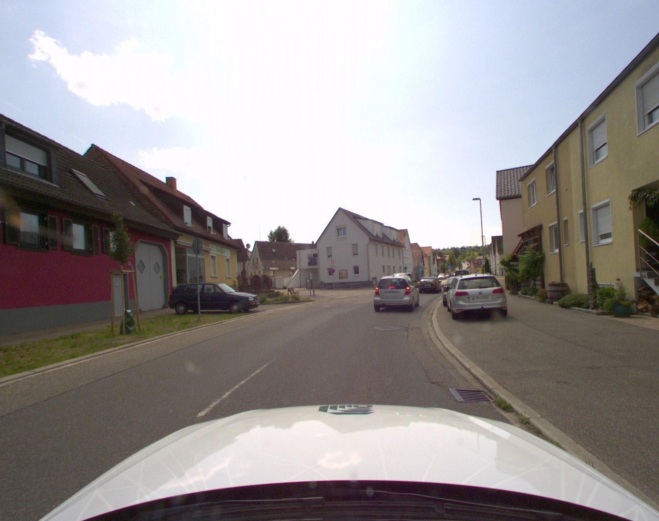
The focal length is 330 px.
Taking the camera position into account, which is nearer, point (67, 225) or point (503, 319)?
point (503, 319)

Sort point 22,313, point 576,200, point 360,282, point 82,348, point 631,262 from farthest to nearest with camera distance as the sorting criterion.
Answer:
1. point 360,282
2. point 576,200
3. point 22,313
4. point 631,262
5. point 82,348

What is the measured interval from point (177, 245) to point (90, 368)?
54.2 feet

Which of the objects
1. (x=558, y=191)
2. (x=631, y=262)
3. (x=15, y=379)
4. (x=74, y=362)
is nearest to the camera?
(x=15, y=379)

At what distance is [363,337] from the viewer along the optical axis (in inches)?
329

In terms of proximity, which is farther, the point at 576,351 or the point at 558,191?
the point at 558,191

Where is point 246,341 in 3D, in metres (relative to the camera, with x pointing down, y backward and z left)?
(1.99, -8.22, 2.06)

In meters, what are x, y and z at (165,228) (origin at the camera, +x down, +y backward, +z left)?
(-1.76, -19.23, 9.22)

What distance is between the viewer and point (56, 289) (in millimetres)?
12116

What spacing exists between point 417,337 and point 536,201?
13954 millimetres

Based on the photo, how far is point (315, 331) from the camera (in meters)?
9.58

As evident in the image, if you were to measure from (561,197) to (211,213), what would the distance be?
2332cm

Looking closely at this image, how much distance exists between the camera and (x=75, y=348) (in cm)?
790

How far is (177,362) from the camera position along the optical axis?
20.6ft

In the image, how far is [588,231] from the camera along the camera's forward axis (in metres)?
11.7

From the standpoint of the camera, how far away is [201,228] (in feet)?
85.5

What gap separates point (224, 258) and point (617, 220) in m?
26.8

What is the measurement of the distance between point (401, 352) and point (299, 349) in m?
2.18

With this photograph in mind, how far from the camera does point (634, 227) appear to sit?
9.14m

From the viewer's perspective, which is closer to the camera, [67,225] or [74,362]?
[74,362]

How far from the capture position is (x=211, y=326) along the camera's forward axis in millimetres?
10950

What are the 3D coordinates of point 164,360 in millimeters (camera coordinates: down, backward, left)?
(1929, -6453, 3190)

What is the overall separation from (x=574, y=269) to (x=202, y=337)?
14.0 metres
